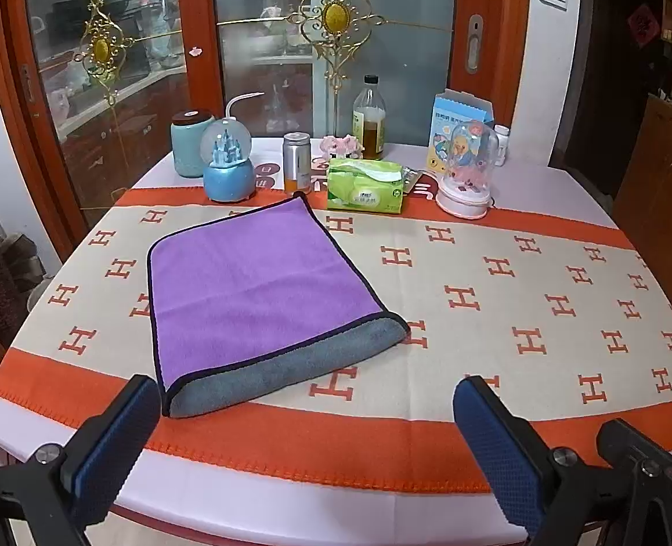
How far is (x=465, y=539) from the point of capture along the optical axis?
0.830 ft

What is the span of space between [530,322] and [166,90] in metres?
1.076

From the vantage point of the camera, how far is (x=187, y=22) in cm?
69.1

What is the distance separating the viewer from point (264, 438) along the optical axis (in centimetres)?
32.6

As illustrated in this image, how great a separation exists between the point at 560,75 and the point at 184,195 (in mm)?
1016

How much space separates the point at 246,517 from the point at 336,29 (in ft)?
3.146

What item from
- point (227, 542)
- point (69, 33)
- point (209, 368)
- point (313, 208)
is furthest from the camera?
point (69, 33)

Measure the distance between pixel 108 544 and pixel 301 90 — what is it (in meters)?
1.467

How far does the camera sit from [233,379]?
1.172 feet

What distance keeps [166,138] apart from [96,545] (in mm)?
1337

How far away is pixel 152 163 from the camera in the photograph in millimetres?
1053

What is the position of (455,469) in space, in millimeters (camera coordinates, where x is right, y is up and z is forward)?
(124, -195, 306)

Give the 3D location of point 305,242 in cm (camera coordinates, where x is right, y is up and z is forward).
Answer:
(-4.7, 4.7, 55.6)

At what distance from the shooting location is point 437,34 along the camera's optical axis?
73.8 cm

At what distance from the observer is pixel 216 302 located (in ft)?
1.481

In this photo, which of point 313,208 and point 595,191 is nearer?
point 313,208

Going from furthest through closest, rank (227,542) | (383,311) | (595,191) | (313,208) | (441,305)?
1. (595,191)
2. (313,208)
3. (441,305)
4. (383,311)
5. (227,542)

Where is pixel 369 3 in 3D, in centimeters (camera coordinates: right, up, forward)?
(10.1, 66.1, 69.4)

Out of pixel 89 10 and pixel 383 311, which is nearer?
pixel 383 311

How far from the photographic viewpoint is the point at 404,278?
511mm

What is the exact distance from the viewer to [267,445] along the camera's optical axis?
32.0 centimetres

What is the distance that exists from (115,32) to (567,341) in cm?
129.7

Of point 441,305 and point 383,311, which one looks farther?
point 441,305
